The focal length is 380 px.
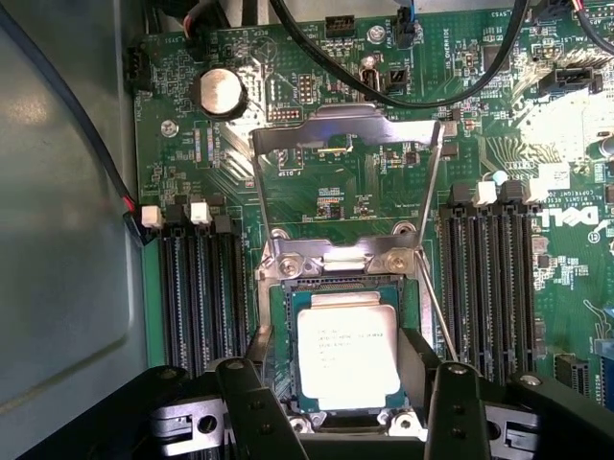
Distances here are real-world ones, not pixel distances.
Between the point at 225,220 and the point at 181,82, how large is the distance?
70 mm

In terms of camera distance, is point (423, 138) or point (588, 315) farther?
point (588, 315)

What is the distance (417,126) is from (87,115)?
0.392 feet

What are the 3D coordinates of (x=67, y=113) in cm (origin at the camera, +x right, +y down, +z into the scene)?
(-8.2, -4.1, 12.8)

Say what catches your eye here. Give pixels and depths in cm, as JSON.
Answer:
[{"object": "socket", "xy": [290, 291], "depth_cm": 16.7}, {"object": "cpu", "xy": [345, 350], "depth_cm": 15.6}]

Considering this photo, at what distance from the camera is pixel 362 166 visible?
0.167 metres

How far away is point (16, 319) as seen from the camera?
103 mm

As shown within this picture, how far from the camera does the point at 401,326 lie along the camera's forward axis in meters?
0.163

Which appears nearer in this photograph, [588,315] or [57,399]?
[57,399]

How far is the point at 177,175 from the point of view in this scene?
0.170m

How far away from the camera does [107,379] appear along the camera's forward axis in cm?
14.4

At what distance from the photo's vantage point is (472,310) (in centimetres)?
16.4

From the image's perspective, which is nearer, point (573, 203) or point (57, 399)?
point (57, 399)

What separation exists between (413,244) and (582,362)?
0.087 m

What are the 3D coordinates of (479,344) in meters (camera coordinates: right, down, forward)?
(0.075, 0.048, 0.164)

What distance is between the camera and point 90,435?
0.240 ft

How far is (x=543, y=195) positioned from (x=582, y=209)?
0.107 ft

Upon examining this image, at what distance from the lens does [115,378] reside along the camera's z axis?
5.87 inches
